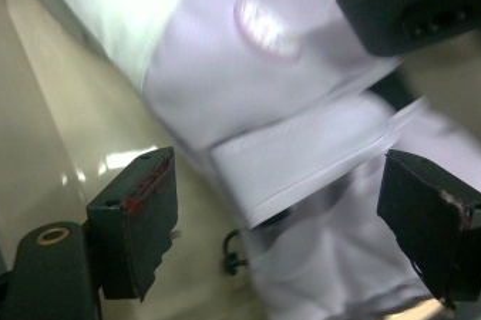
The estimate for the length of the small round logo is 2.4 cm.
